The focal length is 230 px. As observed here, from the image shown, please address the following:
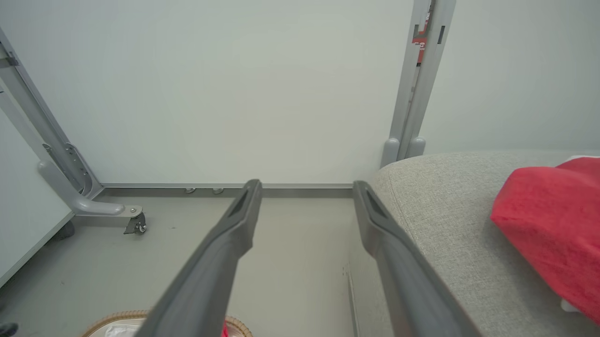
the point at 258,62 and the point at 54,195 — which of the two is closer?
the point at 258,62

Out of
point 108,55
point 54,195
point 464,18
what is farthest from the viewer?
point 54,195

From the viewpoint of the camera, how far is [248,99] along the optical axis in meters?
0.577

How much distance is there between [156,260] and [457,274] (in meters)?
0.688

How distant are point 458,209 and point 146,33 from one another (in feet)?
2.193

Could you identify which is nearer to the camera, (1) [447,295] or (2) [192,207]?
(1) [447,295]

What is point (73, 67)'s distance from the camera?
546 millimetres

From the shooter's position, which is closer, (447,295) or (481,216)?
(447,295)

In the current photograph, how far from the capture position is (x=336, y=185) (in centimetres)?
72.4

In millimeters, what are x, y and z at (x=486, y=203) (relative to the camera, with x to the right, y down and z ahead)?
(210, 40, 252)

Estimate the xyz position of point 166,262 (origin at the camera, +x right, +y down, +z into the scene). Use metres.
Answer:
(-0.354, 0.255, 0.608)

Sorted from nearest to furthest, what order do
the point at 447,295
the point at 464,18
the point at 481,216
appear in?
the point at 447,295
the point at 481,216
the point at 464,18

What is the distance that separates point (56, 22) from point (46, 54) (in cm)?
9.8

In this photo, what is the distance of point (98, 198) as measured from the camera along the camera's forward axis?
0.834m

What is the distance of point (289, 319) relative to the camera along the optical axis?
1.587 ft

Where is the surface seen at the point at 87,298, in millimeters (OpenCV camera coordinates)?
(-516, 320, 534)

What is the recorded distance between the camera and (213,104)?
0.589 meters

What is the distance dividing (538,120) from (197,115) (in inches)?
34.99

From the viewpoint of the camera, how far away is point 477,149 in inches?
24.62

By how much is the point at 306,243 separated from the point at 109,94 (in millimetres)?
655

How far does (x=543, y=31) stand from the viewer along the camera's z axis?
1.482ft

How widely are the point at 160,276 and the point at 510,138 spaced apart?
0.989 metres

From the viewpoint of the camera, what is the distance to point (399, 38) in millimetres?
484
